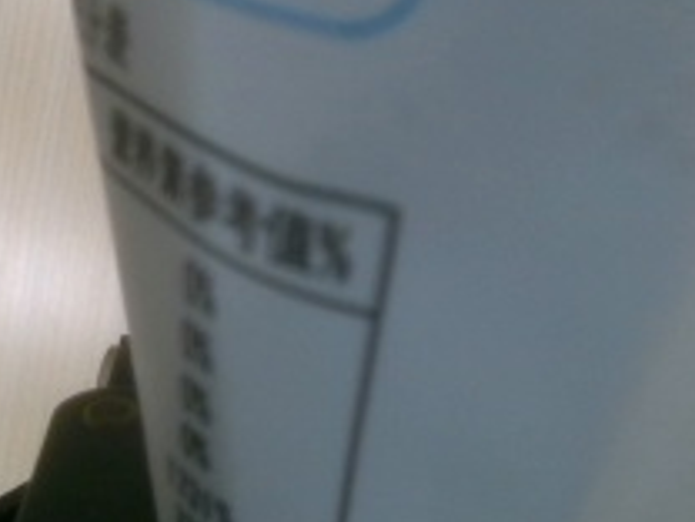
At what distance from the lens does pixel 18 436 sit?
0.940 ft

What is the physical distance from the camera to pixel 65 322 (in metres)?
0.328

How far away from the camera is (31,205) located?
0.913ft

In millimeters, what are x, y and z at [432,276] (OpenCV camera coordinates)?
(4, 1, 39)

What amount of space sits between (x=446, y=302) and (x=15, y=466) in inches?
11.61

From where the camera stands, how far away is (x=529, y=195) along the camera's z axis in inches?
1.48

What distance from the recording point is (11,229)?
26.2 cm

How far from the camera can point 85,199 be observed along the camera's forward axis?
339 millimetres

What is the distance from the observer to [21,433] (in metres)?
0.289

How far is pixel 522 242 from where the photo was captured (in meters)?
0.039

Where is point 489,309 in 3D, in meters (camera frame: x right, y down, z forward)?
(0.007, 0.003, 0.040)

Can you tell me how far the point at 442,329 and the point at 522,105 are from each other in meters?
0.012

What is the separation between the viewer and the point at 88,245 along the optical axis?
35.2 centimetres

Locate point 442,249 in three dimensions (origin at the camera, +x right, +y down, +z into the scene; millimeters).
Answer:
(5, -1, 39)
